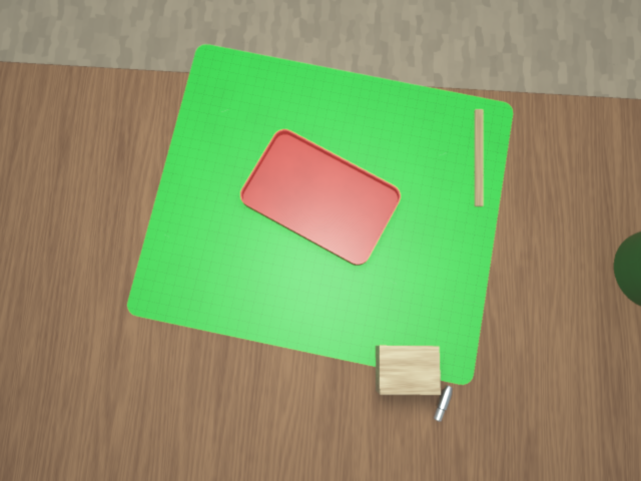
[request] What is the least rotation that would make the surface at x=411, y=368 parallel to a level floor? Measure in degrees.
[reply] 0
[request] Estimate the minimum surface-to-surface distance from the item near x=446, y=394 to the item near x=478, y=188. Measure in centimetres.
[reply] 20.7
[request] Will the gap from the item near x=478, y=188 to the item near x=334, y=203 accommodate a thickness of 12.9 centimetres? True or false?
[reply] false
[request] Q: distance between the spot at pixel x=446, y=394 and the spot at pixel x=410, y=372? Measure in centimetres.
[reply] 6.0
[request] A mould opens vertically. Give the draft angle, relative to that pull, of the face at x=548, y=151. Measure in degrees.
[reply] 90
